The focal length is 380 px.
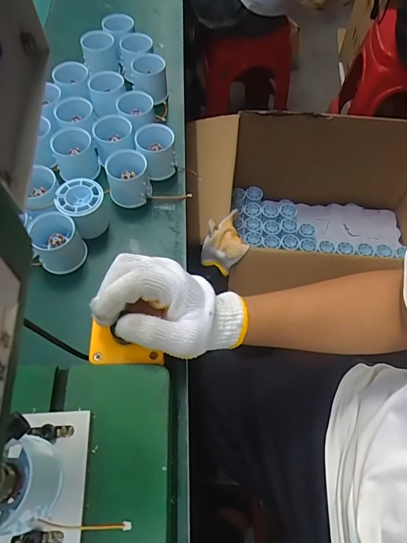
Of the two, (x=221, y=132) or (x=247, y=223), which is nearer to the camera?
(x=221, y=132)

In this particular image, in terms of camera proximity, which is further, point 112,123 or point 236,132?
point 236,132

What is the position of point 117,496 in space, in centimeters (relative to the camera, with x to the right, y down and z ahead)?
(-6.5, 17.0, 28.9)

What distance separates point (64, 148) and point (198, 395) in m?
0.41

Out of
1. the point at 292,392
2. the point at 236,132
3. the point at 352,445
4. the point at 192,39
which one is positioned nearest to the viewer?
the point at 352,445

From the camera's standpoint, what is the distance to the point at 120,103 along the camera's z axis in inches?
21.01

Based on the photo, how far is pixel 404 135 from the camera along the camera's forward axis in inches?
42.58

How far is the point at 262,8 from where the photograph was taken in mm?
1179

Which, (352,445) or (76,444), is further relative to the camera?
(352,445)

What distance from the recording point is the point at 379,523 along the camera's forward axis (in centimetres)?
38.2

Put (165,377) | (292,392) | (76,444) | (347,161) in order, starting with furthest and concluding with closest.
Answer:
(347,161) > (292,392) > (165,377) > (76,444)

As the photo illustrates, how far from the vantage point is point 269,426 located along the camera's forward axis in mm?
571

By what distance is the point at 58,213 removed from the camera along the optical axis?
43.7cm

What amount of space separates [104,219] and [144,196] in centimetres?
5.8

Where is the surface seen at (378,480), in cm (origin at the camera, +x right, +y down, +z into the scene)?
(17.5, 20.9, 38.4)

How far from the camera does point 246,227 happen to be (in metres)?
1.24

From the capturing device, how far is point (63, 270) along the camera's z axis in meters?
0.45

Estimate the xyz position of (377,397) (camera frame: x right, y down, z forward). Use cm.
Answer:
(21.8, 15.8, 48.2)

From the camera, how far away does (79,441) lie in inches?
11.90

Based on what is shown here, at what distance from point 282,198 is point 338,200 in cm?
19.8

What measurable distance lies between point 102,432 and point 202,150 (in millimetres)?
911

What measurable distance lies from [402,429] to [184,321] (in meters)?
0.24

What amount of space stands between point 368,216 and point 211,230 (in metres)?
0.74
